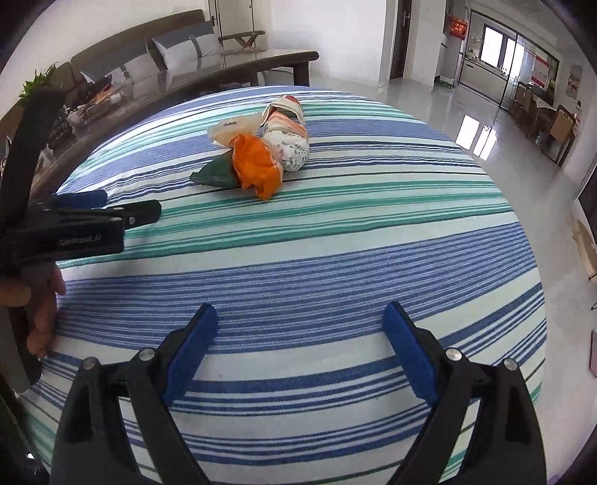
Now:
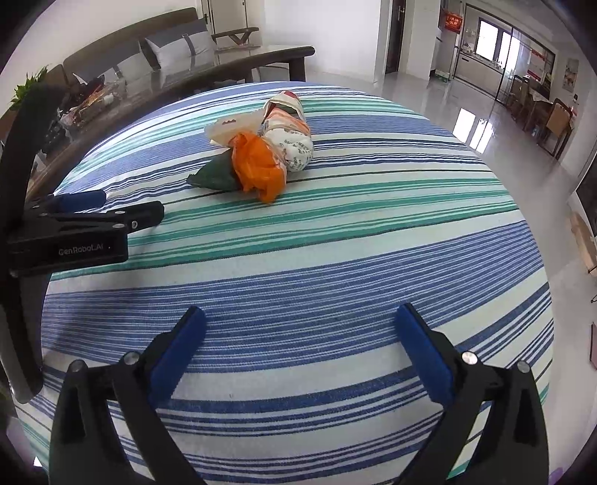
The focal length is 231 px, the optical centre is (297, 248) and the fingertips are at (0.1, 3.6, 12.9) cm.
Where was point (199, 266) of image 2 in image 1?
[197, 256]
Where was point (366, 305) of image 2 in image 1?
[353, 294]
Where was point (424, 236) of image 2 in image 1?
[414, 233]
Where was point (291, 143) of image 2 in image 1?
[288, 144]
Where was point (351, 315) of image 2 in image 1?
[338, 303]
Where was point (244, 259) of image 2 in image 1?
[240, 251]
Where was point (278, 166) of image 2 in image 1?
[275, 166]
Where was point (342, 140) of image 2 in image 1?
[339, 143]
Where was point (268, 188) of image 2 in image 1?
[265, 186]
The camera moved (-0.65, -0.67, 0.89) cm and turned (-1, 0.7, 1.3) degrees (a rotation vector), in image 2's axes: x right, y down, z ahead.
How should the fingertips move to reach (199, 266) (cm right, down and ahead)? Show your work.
Same point in image 1: (197, 256)
Lens distortion: small
Without the rotation = (197, 256) rotated by (1, -0.7, -1.3) degrees = (194, 254)
Shift in y = 254 - 266 = -12 px
Pixels from centre = 254 - 248 = 6 px
Depth = (focal length * move down - pixels from centre * move ahead) / shift = (231 * (-0.67) - 6 * 0.89) / (-12) = (-154.77 - 5.34) / (-12) = -160.11 / (-12) = 13.3 cm
Right of the camera ~ -6.0 cm
Down from the camera ~ 1.1 cm
Offset = (right, down, depth) - fingertips = (-6.0, 1.1, 13.3) - (0.1, 3.6, 12.9) = (-6.1, -2.5, 0.4) cm
Would the fingertips close on that exact spot? no
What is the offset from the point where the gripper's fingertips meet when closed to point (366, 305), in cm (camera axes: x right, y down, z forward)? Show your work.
Same point in image 1: (353, 294)
Lens distortion: too large to triangulate
Depth ~ 11.4 cm
Right of the camera ~ 3.6 cm
Down from the camera ~ 3.0 cm
Offset = (right, down, depth) - fingertips = (3.6, 3.0, 11.4) - (0.1, 3.6, 12.9) = (3.5, -0.6, -1.5) cm
Would the fingertips close on that exact spot? maybe
